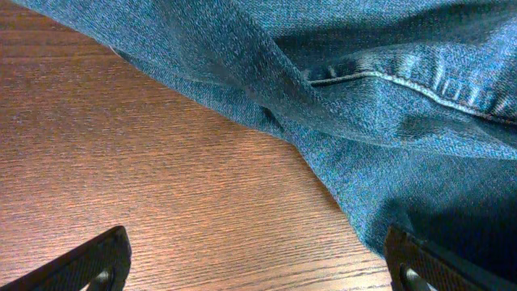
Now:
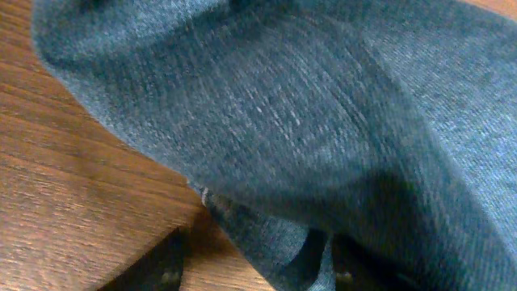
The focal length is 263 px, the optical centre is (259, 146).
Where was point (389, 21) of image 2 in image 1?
out of view
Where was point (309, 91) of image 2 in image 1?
out of view
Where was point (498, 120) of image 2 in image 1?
out of view
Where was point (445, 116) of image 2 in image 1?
out of view
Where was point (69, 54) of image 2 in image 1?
out of view
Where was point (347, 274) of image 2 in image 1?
on the gripper
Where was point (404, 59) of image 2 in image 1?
out of view
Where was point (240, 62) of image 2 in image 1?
out of view
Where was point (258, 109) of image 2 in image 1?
out of view
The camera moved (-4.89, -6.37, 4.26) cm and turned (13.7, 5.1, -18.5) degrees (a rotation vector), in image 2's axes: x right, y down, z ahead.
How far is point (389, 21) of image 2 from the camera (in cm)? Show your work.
Same point in image 1: out of view, so can't triangulate
Depth by eye ≈ 12.5 cm
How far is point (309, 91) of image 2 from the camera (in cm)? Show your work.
Same point in image 1: out of view, so can't triangulate
Depth by eye ≈ 10.5 cm
